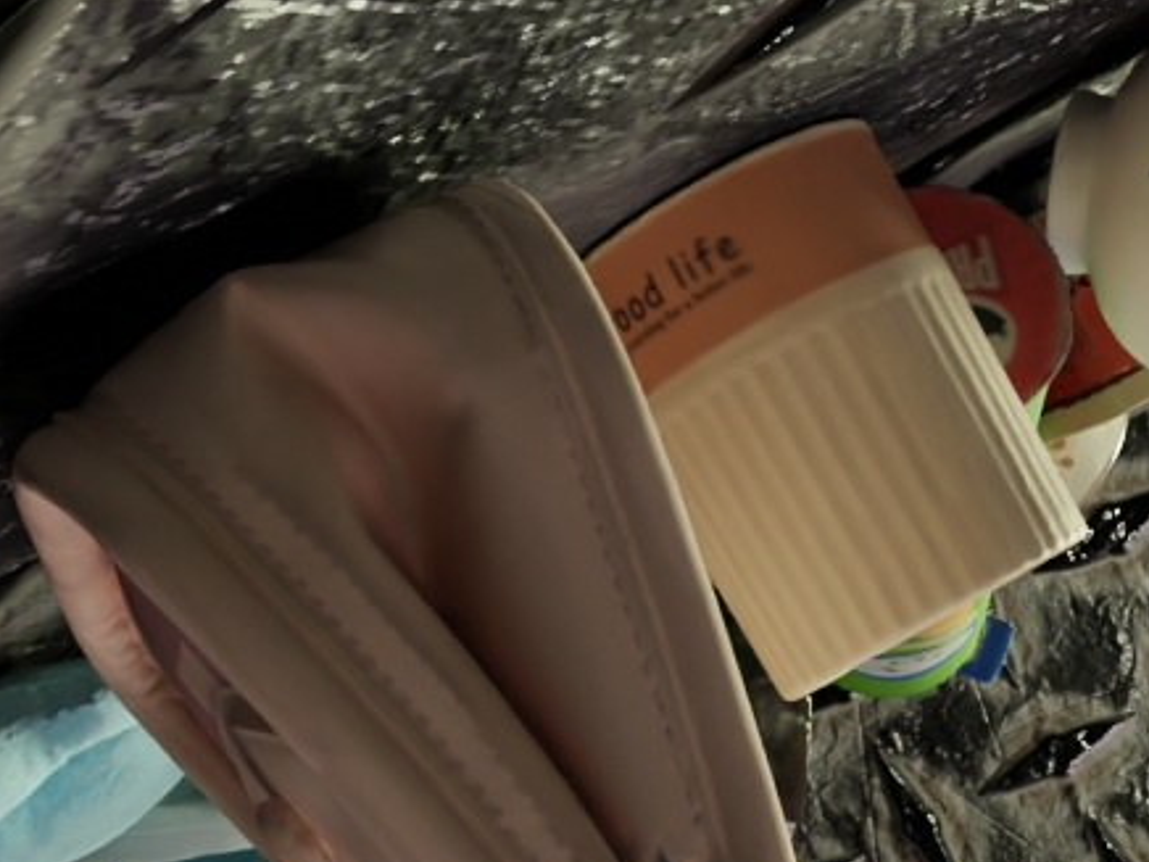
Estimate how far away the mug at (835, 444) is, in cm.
55.7
